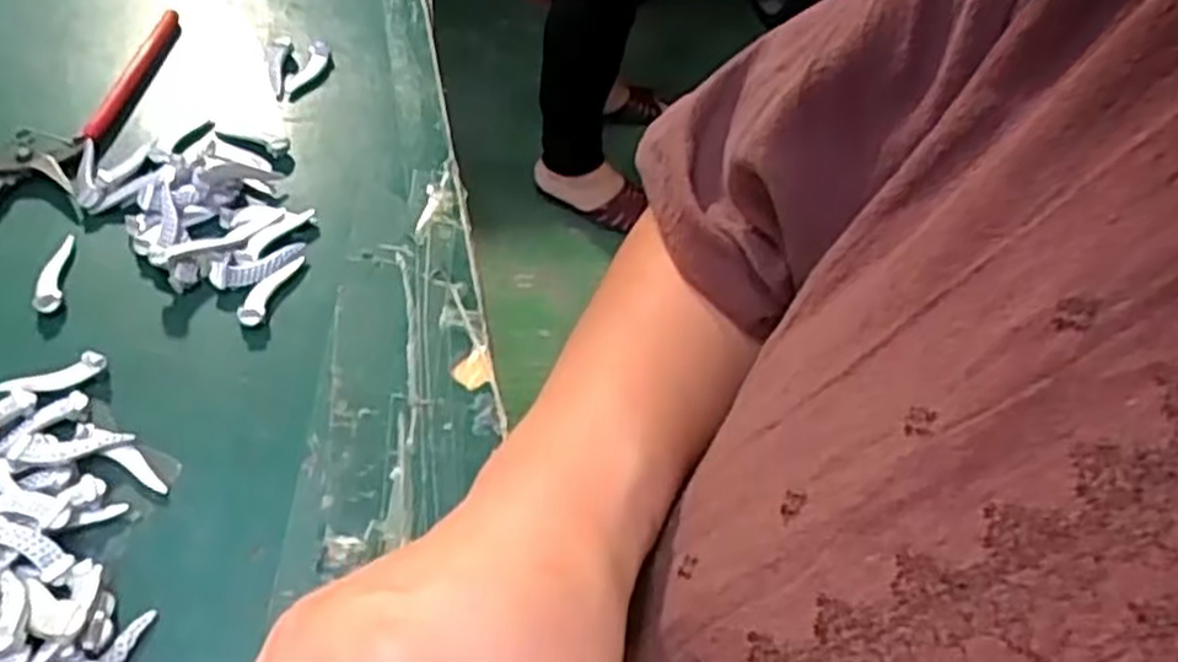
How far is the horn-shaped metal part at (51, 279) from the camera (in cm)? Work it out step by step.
Edge pixels: (66, 234), (48, 316)
Actual span ≈ 3.3 cm
Apparent span = sqrt((66 - 48)^2 + (316 - 234)^2) = 84 px
Focal length ≈ 920 px
Depth = focal length * actual span / apparent span = 920 * 3.3 / 84 = 36.1 cm
